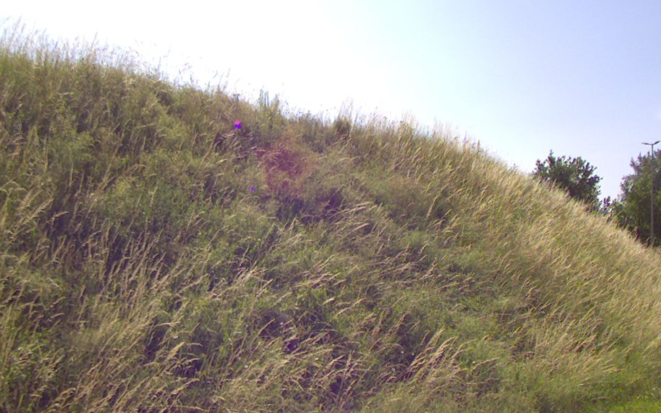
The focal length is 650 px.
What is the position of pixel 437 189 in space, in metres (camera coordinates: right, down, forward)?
(2.12, -0.30, 13.46)

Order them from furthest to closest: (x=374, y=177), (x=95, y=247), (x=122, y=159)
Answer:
(x=374, y=177), (x=122, y=159), (x=95, y=247)

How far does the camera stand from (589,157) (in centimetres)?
6072

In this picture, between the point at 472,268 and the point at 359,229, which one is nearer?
the point at 359,229

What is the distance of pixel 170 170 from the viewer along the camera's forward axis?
8558mm

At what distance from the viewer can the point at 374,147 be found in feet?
49.7

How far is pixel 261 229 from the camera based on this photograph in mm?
7859

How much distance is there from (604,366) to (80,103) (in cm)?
692

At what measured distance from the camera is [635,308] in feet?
39.2

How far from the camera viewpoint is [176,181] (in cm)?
838

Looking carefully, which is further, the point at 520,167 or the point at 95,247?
the point at 520,167

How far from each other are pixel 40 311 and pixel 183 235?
2451mm

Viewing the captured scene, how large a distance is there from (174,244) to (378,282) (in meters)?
2.52

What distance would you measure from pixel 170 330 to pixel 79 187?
2.54 metres

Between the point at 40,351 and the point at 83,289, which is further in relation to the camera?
the point at 83,289

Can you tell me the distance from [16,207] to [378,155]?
8645 millimetres

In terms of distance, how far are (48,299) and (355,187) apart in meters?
5.87

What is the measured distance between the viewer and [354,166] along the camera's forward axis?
1371cm

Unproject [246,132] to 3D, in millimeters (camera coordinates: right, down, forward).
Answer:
(-1568, -1320, 12028)

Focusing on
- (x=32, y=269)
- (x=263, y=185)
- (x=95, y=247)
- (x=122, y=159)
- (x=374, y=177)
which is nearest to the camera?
(x=32, y=269)

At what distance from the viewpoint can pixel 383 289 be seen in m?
8.23

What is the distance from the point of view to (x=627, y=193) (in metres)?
71.0

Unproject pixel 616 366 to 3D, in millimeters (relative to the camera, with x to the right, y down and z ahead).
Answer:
(3486, 1901, 8270)
